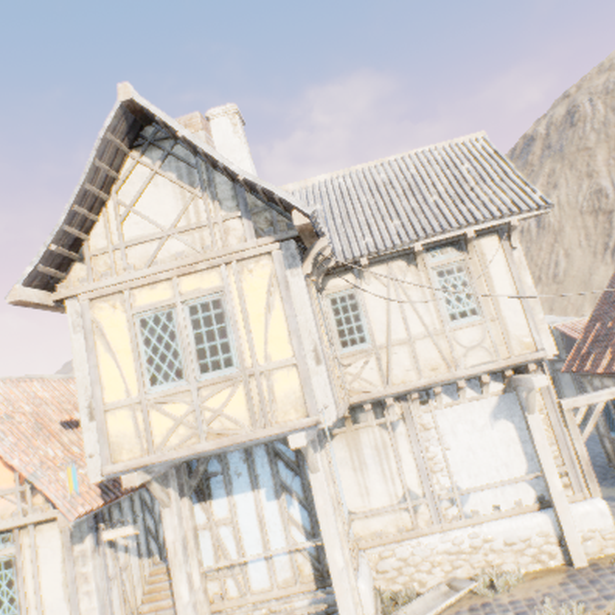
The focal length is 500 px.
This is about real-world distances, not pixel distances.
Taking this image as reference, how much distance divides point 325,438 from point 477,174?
7.27 metres

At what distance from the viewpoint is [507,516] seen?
10.8 m

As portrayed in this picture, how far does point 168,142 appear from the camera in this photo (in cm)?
875

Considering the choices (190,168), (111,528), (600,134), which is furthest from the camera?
(600,134)

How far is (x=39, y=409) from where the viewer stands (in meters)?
11.6

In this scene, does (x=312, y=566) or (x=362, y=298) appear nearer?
(x=312, y=566)

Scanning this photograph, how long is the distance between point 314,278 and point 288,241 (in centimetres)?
104

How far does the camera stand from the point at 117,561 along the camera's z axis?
35.4ft

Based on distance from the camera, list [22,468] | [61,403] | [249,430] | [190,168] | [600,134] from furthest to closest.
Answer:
[600,134]
[61,403]
[22,468]
[190,168]
[249,430]

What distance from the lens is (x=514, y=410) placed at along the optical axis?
1103cm

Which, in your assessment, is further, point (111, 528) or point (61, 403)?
point (61, 403)

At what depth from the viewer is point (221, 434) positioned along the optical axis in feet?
26.4

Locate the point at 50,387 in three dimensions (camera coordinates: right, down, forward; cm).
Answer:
(-648, 196, 1282)

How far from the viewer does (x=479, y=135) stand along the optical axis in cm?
1322

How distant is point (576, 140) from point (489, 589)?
81500 mm

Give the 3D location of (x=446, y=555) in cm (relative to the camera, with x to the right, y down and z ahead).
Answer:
(287, 506, 1072)

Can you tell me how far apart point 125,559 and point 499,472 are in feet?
26.9

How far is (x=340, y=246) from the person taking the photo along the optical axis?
11.3 metres

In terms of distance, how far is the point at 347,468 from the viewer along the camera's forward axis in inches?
447

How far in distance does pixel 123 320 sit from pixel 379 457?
6.28m

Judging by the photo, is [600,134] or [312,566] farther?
[600,134]

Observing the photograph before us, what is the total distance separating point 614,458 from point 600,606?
26.2ft

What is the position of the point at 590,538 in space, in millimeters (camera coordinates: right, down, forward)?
(5716, 4600, 10398)
